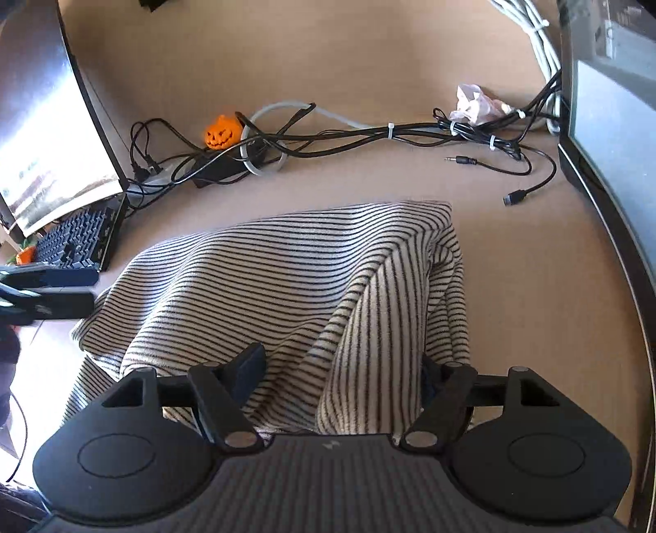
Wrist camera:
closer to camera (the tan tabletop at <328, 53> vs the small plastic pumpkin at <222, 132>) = The tan tabletop.
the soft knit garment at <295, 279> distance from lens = 15.0 centimeters.
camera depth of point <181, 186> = 44.2 centimeters.
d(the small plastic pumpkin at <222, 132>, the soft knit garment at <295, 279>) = 33.6 centimeters.
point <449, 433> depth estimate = 5.7 centimeters.
